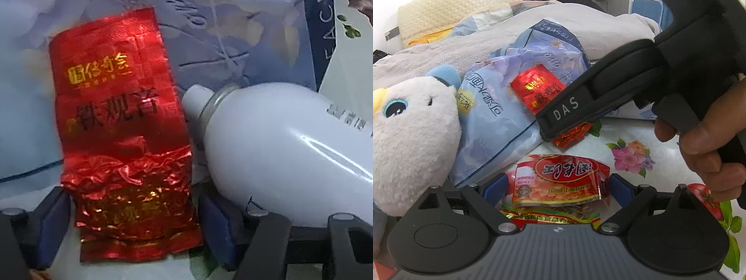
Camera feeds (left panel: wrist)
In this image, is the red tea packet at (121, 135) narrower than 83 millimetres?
yes

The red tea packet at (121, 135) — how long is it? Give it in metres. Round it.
0.10 metres, roughly.

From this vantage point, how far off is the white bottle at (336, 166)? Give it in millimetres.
Its depth is about 118 millimetres.

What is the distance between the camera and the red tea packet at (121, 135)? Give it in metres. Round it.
Its depth is about 0.15 metres.

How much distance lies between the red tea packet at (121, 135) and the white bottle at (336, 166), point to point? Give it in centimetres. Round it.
Roughly 8 centimetres.

